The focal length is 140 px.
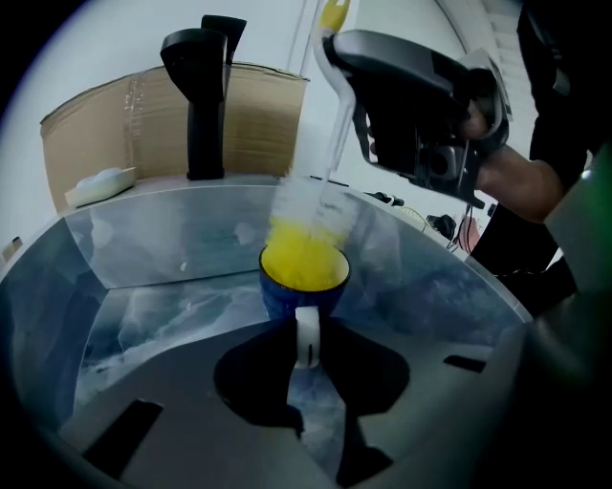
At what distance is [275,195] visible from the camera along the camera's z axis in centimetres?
16.6

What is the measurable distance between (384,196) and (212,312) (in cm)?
50.7

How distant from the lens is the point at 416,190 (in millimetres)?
957

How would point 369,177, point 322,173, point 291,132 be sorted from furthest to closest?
1. point 369,177
2. point 322,173
3. point 291,132

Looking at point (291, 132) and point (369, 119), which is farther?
point (291, 132)

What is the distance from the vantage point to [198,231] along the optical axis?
0.146 meters

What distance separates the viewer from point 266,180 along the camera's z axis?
187 mm

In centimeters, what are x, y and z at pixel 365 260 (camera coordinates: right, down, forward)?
(9.0, 2.1, 20.8)

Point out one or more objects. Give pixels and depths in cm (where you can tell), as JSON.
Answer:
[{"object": "cardboard panel", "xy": [258, 105]}, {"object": "pale soap-like block", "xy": [100, 186]}, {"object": "blue cup", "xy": [292, 295]}, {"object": "white handle", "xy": [306, 336], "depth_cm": 9.5}]

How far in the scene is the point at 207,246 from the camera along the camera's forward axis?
0.529ft

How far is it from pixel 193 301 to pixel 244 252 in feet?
0.310

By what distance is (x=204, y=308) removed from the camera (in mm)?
150

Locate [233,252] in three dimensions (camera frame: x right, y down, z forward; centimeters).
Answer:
(-9.7, 0.9, 18.3)

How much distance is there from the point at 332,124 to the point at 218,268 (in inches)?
23.60

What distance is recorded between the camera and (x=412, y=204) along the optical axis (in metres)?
1.045

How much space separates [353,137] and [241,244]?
0.633m

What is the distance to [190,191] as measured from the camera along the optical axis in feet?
0.391

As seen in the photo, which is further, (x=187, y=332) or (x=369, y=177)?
(x=369, y=177)
